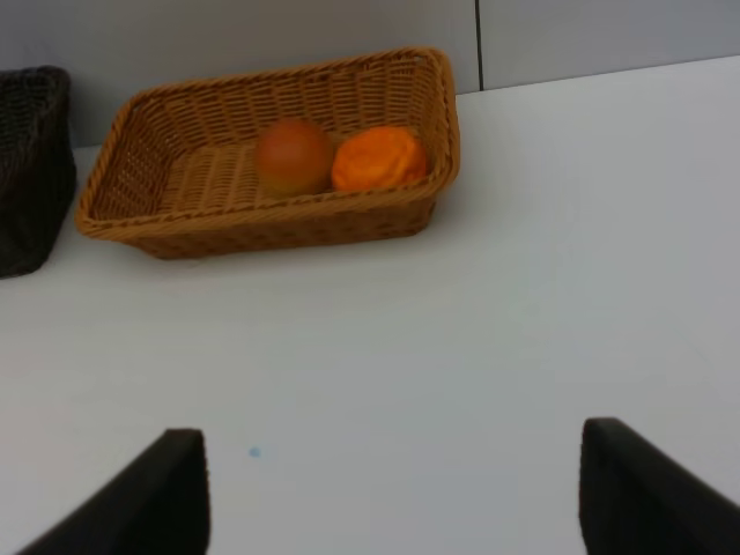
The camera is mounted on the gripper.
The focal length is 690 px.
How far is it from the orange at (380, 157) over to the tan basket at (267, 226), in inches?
~3.8 inches
